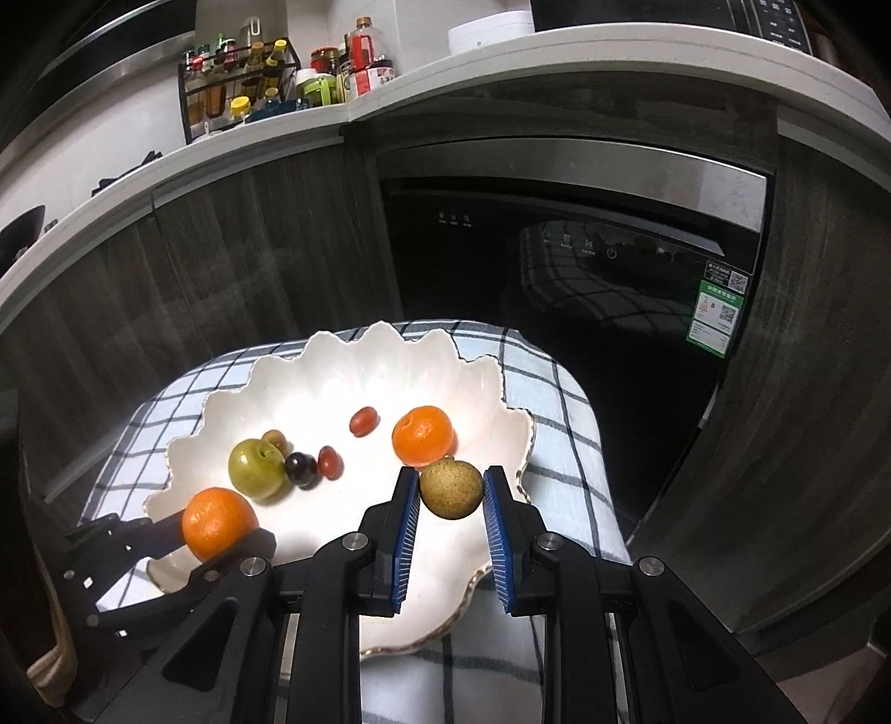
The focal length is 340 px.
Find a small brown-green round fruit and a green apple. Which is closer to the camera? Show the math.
Small brown-green round fruit: pixel (451, 489), depth ≈ 11.3 cm
Green apple: pixel (258, 466), depth ≈ 22.2 cm
Compare the depths: 11.3 < 22.2
Closer: small brown-green round fruit
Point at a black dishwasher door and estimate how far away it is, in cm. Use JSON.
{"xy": [557, 268], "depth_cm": 37.0}
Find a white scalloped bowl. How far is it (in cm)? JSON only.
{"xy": [346, 379], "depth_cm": 31.3}
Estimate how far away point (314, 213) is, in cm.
53.6
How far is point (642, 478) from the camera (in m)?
0.41
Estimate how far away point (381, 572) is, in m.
0.07
